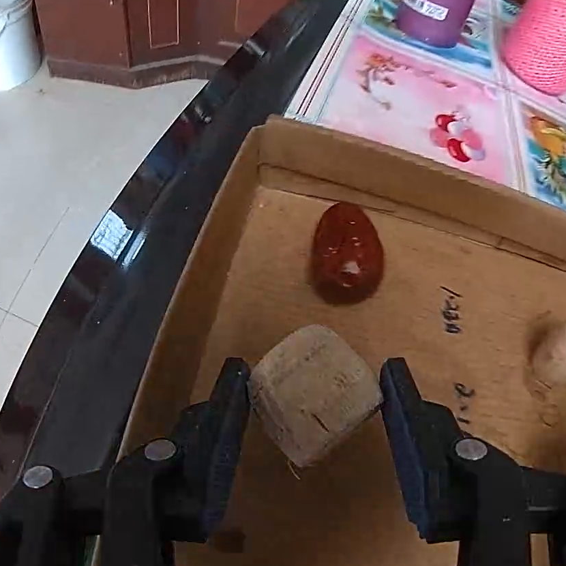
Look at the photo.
* **the red date at [346, 254] breadth:** 0.028 m
* **sensor-to-purple flask at [433, 20] distance:** 0.308 m
* **the red date at [346, 254] longest dimension:** 0.042 m
